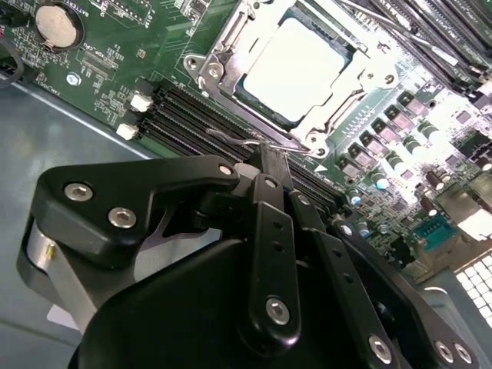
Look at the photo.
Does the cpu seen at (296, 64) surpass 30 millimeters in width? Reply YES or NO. YES
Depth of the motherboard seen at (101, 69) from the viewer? 172 millimeters
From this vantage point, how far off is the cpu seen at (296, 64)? 159 millimeters
